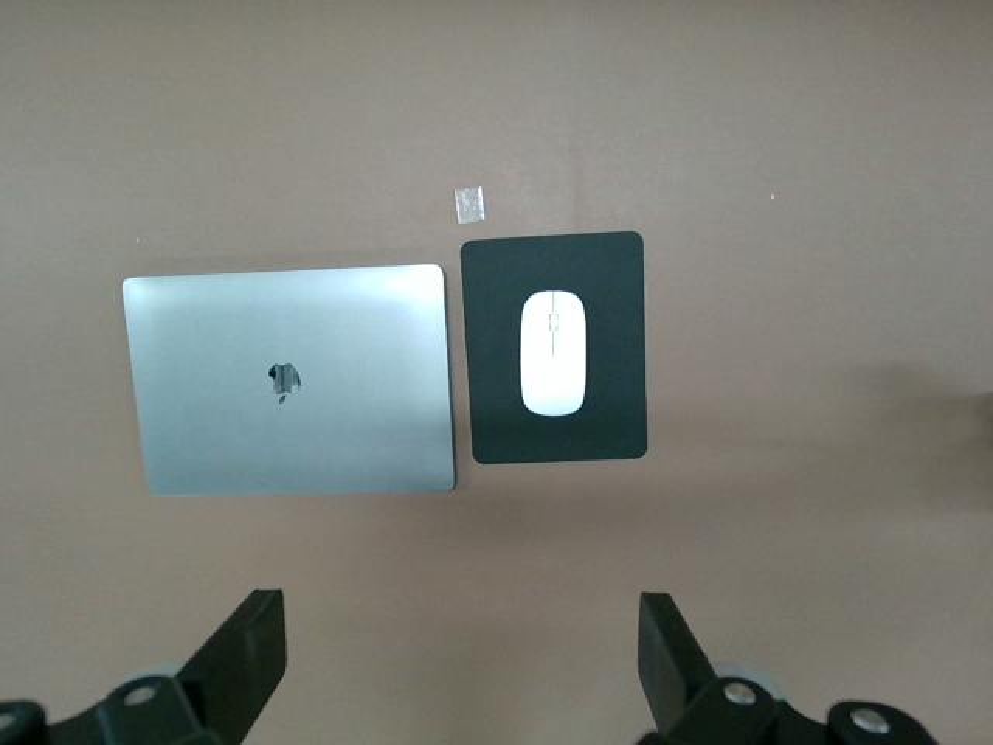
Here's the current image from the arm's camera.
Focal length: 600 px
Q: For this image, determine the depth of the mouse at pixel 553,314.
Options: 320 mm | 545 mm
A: 545 mm
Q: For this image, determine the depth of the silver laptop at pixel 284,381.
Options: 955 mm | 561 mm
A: 561 mm
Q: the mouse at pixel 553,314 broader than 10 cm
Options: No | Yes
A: No
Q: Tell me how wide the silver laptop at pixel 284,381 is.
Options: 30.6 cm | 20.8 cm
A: 20.8 cm
